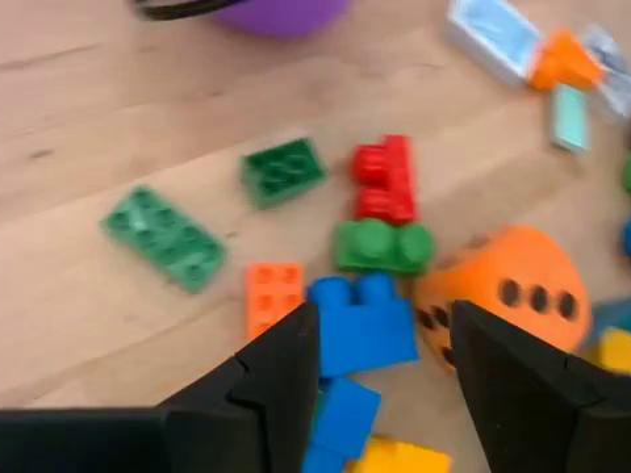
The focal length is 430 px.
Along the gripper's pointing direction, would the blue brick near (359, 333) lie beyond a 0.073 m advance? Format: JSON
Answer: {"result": true}
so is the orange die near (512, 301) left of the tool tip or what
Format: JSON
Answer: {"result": false}
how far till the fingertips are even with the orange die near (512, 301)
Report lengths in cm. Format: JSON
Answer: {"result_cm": 12.1}
